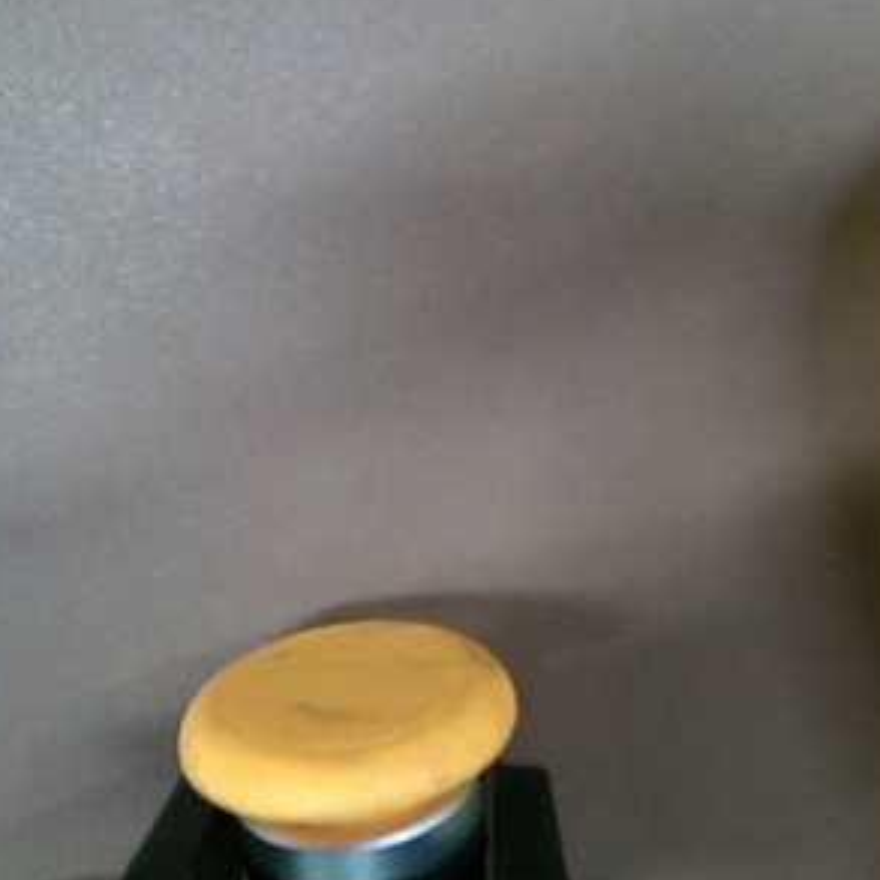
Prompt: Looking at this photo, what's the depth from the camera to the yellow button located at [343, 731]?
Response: That's 0.130 metres.

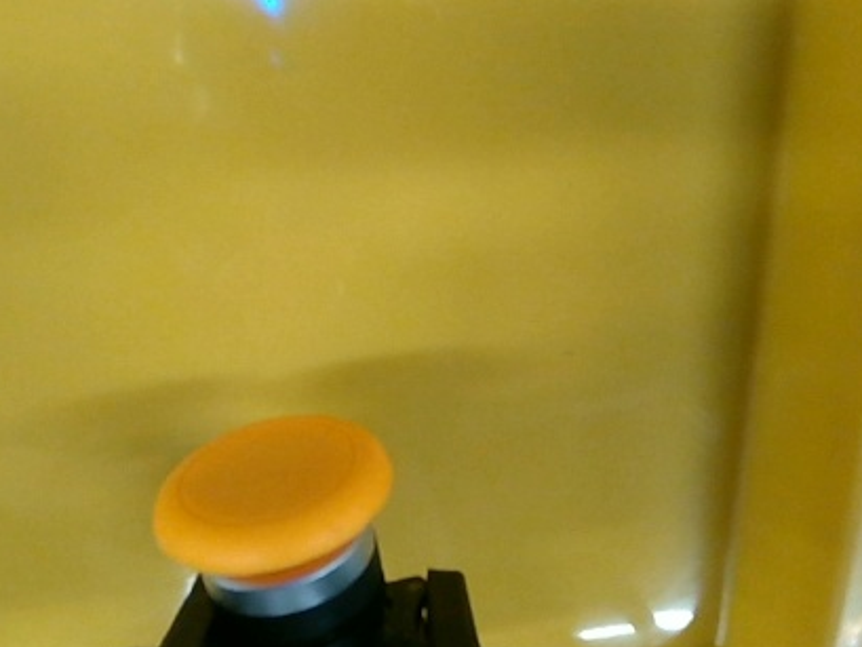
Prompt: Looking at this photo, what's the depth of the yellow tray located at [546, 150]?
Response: That's 0.166 metres.

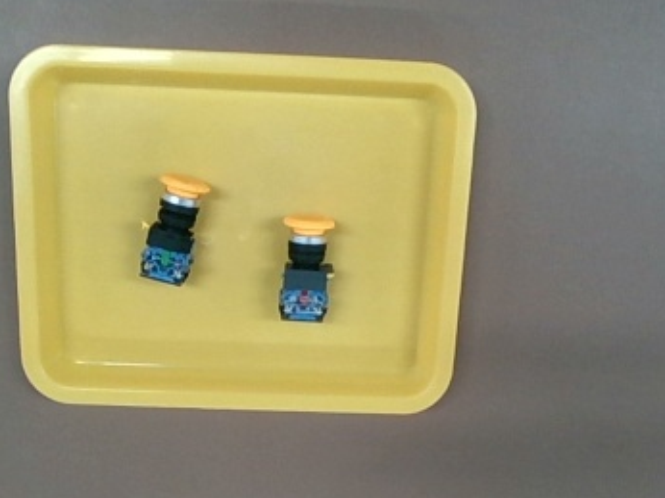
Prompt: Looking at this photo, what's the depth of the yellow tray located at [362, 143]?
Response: That's 0.567 metres.

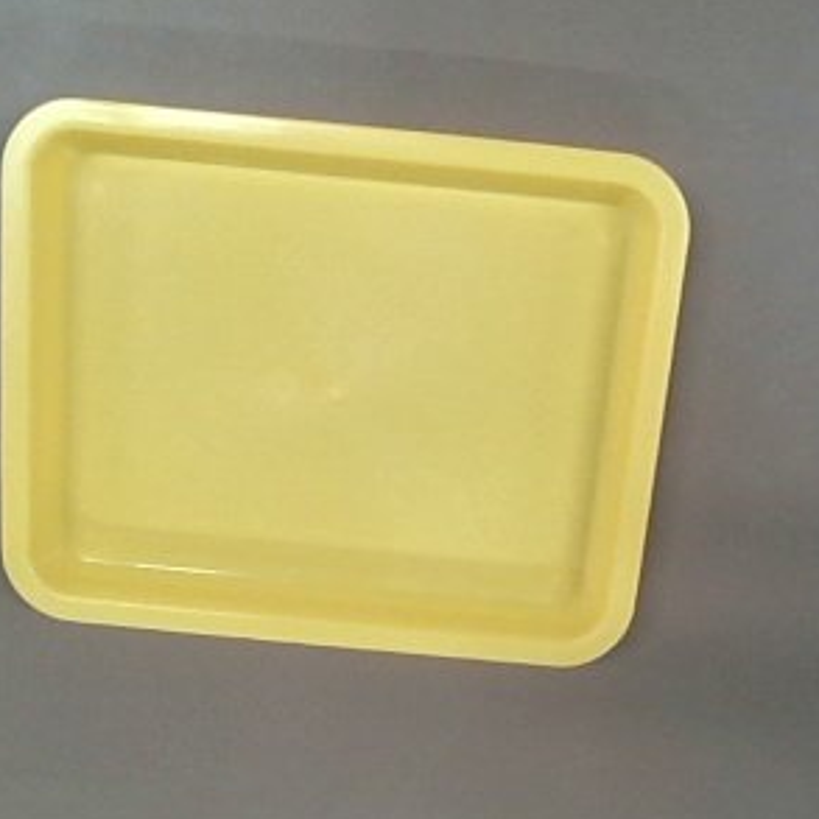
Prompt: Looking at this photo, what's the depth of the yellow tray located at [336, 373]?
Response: That's 0.570 metres.

